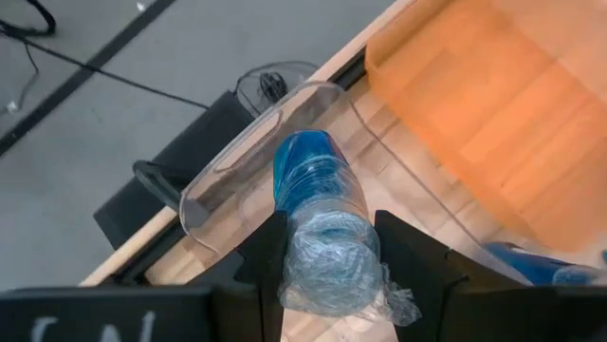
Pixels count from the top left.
Can you tell if the surface at x=41, y=233 is closer to the camera than the bottle at pixel x=321, y=223? Write 1 for yes and 0 for no. Answer: 0
How far does the surface at x=536, y=192 lie from the point of view of this shot? Roughly is fine. Answer: Around 0.32 m
What is the depth value of the surface at x=56, y=28? Roughly is fine. Answer: Around 1.35 m
Camera-to-surface at x=55, y=167 range? Roughly is fine. Answer: Around 1.29 m
